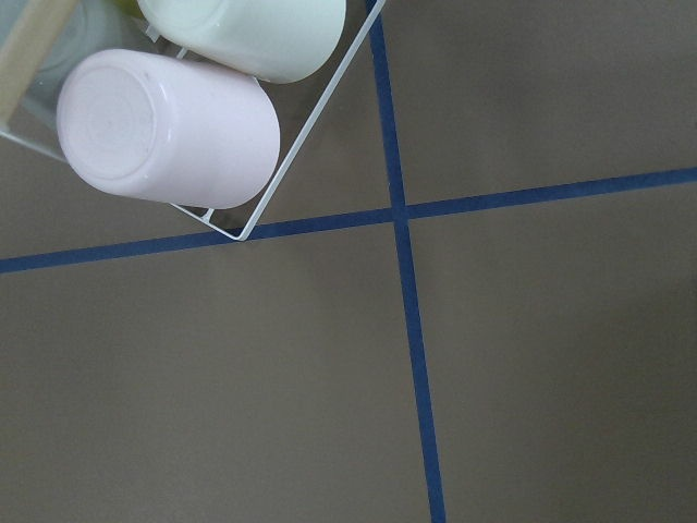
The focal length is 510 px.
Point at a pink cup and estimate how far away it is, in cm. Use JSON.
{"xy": [156, 128], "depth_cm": 19.7}
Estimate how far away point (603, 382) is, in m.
0.340
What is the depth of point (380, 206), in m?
0.353
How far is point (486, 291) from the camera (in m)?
0.347
